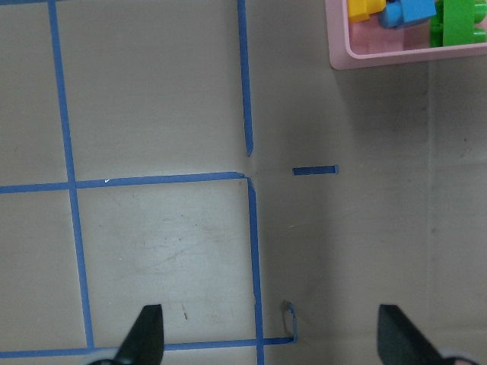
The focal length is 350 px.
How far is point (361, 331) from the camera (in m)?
0.50
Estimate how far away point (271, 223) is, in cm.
48.0
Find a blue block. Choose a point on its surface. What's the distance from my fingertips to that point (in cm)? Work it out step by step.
Where the fingertips would meet: pixel (272, 310), depth: about 16.0 cm
Blue block: pixel (399, 13), depth: about 41.8 cm
Forward = object depth - fingertip depth = 41.8 - 16.0 = 25.8 cm
Right of the fingertips: about 17.1 cm
Down from the fingertips: about -26.0 cm
Distance = sqrt(forward^2 + right^2 + down^2) = sqrt(25.8^2 + 17.1^2 + (-26.0)^2) = 40.4 cm
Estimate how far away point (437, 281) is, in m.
0.49
